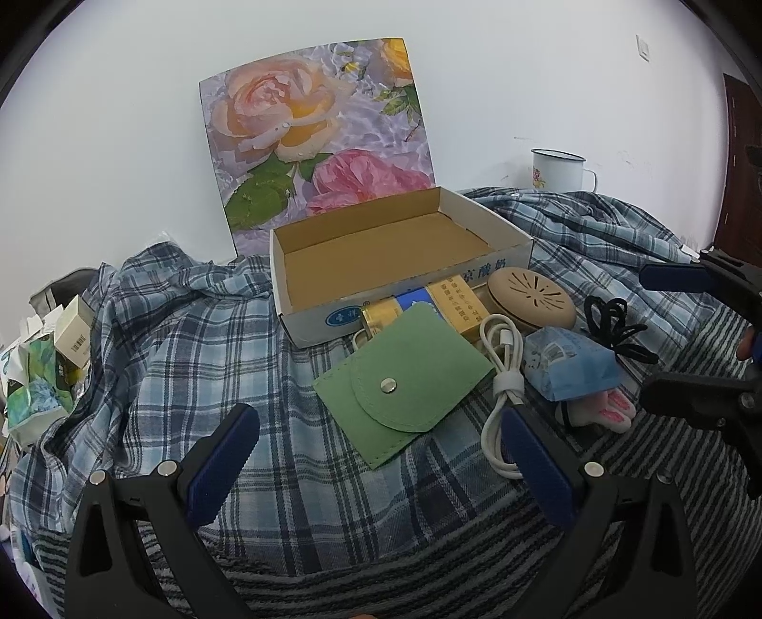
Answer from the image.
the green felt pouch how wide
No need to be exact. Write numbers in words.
nine centimetres
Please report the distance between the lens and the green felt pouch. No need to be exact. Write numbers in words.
eighteen centimetres
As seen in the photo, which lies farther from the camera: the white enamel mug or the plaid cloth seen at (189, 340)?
the white enamel mug
